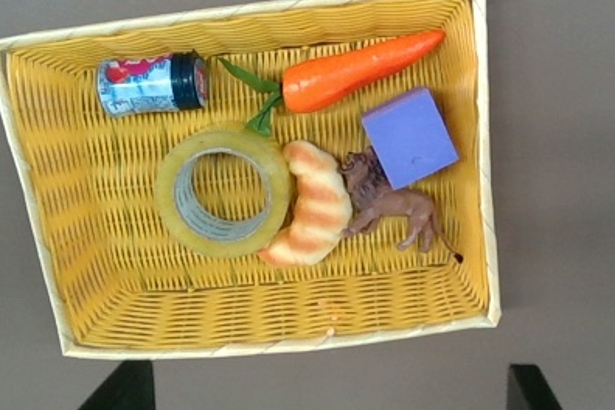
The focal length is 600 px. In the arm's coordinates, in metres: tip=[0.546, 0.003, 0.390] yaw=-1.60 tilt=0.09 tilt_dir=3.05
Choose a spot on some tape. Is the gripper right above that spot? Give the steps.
Tape: pixel (211, 235)
Spot straight below the gripper: (362, 136)
Offset right in the picture: about -0.130 m
Offset up in the picture: about -0.077 m
Picture right, in the arm's axes = (cos(yaw), sin(yaw)) = (cos(-1.60), sin(-1.60)) = (-0.029, -1.000)
Picture up, in the arm's axes = (-sin(yaw), cos(yaw)) = (1.000, -0.029)
Move = offset right * picture right + offset up * picture up = -0.130 * (-0.029, -1.000) + (-0.077) * (1.000, -0.029) = (-0.073, 0.132) m
Goal = tip + move = (0.546, 0.003) + (-0.073, 0.132) = (0.473, 0.135) m
Distance to move = sqrt((-0.073)^2 + 0.132^2) = 0.151 m
Lined up (within 0.02 m)? 0.151 >= 0.02, so no
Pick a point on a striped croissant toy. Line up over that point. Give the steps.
Striped croissant toy: pixel (322, 210)
Spot straight below the gripper: (362, 136)
Offset right in the picture: about -0.034 m
Offset up in the picture: about -0.058 m
Picture right, in the arm's axes = (cos(yaw), sin(yaw)) = (cos(-1.60), sin(-1.60)) = (-0.029, -1.000)
Picture up, in the arm's axes = (-sin(yaw), cos(yaw)) = (1.000, -0.029)
Move = offset right * picture right + offset up * picture up = -0.034 * (-0.029, -1.000) + (-0.058) * (1.000, -0.029) = (-0.057, 0.036) m
Goal = tip + move = (0.546, 0.003) + (-0.057, 0.036) = (0.489, 0.039) m
Distance to move = sqrt((-0.057)^2 + 0.036^2) = 0.067 m
Lined up before moving (within 0.02 m)? 0.067 >= 0.02, so no
